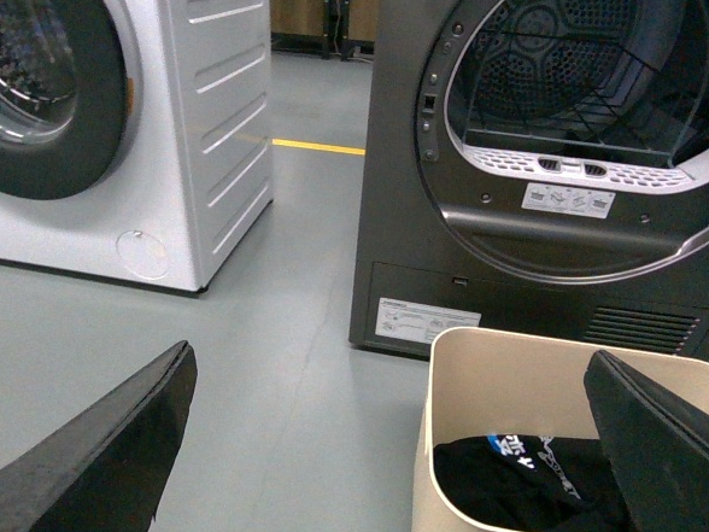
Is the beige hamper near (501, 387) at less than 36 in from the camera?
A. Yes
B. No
A
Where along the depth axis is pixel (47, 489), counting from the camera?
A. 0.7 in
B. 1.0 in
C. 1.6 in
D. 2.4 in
D
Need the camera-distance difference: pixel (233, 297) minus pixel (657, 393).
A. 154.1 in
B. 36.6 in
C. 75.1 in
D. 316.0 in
B
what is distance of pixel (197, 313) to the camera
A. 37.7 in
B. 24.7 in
A
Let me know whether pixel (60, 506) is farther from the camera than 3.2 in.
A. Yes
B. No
B
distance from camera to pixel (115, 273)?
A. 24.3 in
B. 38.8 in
B
